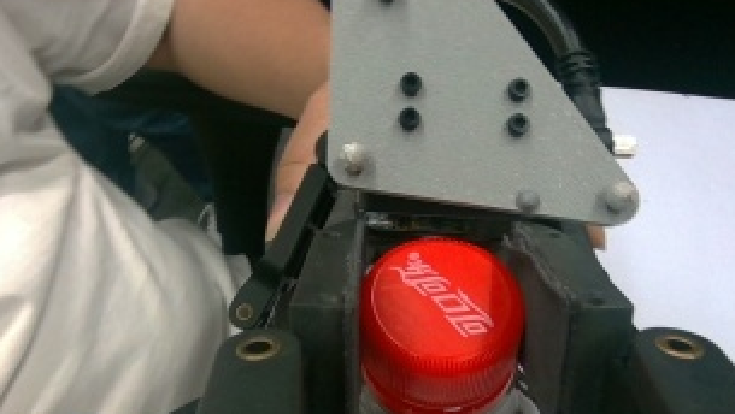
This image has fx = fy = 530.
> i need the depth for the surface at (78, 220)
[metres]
Roughly 0.302 metres.
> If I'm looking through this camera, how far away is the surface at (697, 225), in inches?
I'd say 14.8 inches.
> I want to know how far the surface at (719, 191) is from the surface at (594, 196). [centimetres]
Straight line: 37.9 centimetres.
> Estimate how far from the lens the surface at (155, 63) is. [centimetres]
It's about 37.2 centimetres away.
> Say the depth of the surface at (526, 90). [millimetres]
Estimated at 96 millimetres.
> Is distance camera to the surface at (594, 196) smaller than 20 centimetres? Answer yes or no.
Yes.
